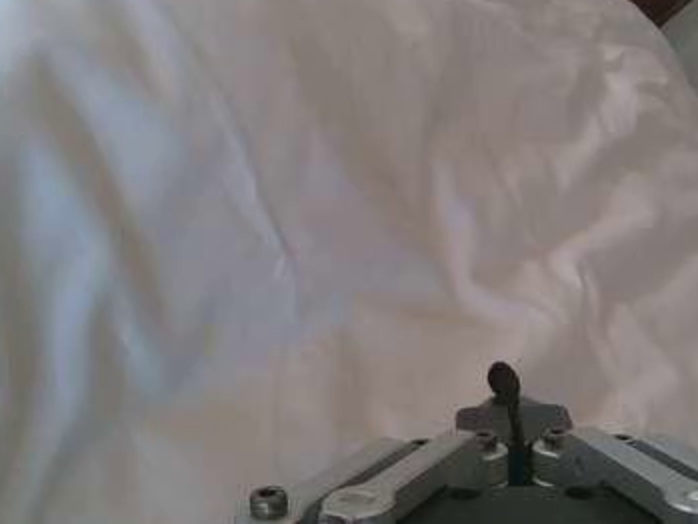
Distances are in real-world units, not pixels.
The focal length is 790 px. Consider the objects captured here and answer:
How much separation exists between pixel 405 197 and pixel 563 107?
0.334 m

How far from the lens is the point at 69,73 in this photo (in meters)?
0.207

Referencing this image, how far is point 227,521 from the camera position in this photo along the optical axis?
219 mm

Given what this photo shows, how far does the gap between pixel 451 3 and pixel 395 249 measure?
264 millimetres

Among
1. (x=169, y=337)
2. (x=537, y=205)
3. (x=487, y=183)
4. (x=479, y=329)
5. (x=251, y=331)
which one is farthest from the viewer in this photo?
(x=537, y=205)

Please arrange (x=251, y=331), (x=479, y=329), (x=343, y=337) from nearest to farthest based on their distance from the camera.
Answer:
(x=251, y=331)
(x=343, y=337)
(x=479, y=329)

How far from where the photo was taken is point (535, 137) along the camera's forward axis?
55.6cm

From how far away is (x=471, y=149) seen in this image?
449mm

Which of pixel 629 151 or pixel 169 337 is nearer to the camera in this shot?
pixel 169 337

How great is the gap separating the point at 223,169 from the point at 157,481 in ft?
0.308

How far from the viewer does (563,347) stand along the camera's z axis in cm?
37.3

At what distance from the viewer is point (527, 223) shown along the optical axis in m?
0.457

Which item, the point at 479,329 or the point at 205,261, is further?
the point at 479,329

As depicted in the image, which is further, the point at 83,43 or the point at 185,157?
the point at 185,157

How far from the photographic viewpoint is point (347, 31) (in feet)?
1.163

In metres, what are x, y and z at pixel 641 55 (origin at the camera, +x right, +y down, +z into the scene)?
(0.431, -0.307, 1.114)

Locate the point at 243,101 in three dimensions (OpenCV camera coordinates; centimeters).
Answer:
(-3.4, -5.2, 26.1)

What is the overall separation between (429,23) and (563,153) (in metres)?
0.173

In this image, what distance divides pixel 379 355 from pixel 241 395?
0.227 feet

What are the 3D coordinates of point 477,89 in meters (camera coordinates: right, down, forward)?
(0.084, -0.114, 0.510)

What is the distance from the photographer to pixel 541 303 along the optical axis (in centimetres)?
39.4

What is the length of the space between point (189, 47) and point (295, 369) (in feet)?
0.358

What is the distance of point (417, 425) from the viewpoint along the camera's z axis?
0.284 m
